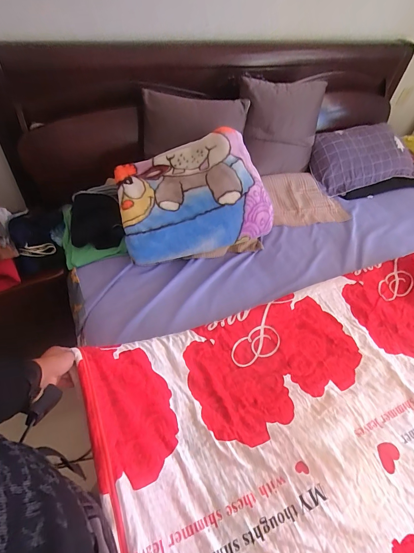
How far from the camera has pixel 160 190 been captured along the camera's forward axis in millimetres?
1053

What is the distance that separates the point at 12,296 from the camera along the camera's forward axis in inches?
42.65

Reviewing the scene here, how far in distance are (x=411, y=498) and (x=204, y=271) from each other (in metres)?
0.80

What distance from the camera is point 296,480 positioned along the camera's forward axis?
0.68 meters

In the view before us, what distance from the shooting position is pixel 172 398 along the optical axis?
29.61 inches

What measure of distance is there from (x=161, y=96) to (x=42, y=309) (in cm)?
89.5

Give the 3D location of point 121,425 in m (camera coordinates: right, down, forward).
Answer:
(-0.183, 0.318, 0.661)

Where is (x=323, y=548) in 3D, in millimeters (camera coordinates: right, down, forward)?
(230, 536, 609)

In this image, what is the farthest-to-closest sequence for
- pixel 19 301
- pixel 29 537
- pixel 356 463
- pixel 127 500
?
pixel 19 301
pixel 356 463
pixel 127 500
pixel 29 537

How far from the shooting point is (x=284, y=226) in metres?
1.30

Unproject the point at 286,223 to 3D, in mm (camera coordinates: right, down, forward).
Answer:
(353, -233, 1368)

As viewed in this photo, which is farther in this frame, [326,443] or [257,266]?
[257,266]

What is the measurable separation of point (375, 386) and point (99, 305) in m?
0.86

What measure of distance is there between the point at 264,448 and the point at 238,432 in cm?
6.8

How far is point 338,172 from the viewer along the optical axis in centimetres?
152.3

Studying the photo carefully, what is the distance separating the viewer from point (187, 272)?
1.08m

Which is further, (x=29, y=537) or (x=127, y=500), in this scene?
(x=127, y=500)

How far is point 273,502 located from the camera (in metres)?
0.65

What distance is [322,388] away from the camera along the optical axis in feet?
2.73

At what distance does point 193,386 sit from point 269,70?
1.48 meters

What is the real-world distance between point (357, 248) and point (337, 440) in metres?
0.77

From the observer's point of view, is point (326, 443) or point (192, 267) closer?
point (326, 443)

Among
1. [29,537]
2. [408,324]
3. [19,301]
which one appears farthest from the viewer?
[19,301]
